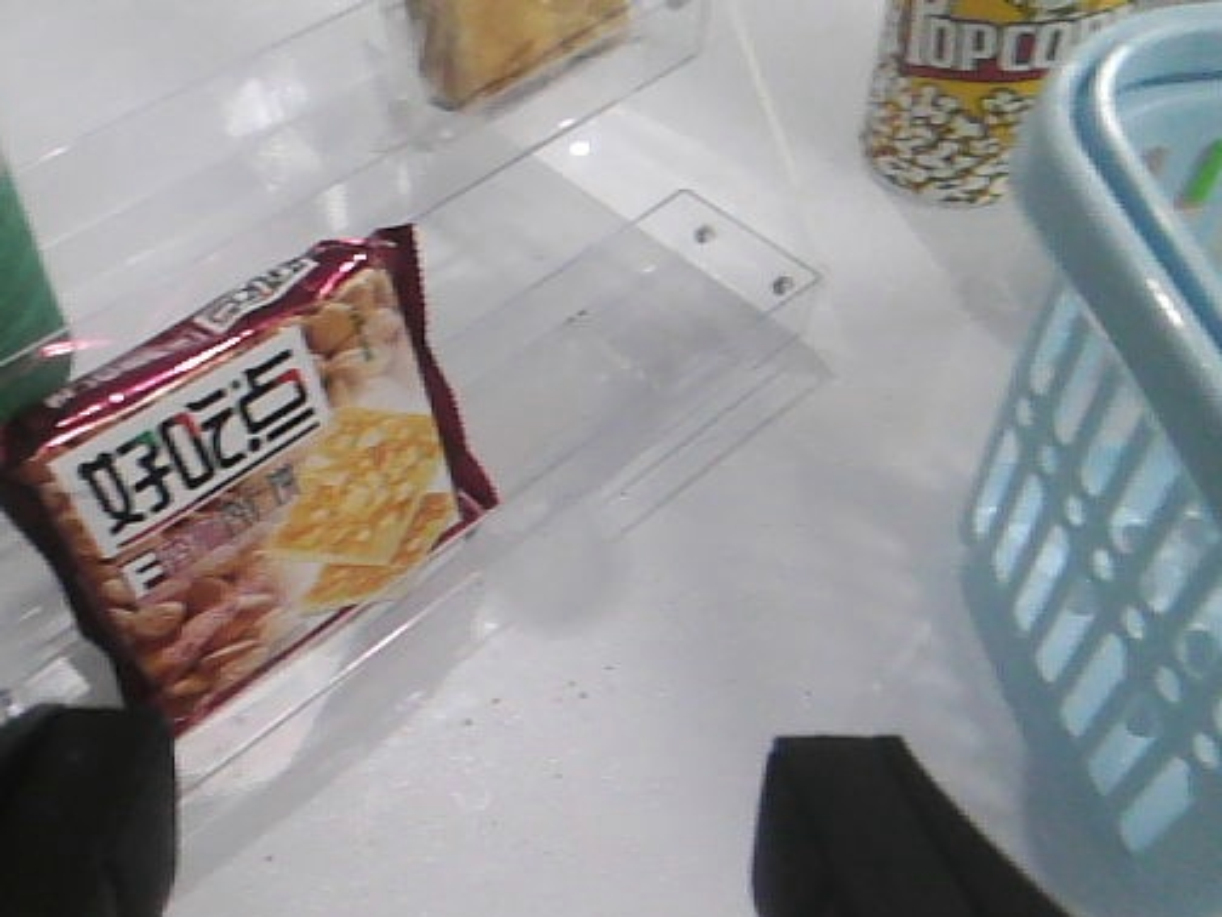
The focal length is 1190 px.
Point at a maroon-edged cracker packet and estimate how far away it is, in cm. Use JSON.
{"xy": [250, 479], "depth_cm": 35.6}
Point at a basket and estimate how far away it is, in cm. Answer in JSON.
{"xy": [1111, 520], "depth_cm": 32.3}
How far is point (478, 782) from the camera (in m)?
0.395
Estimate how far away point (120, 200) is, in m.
0.565
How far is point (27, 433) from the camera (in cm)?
32.4
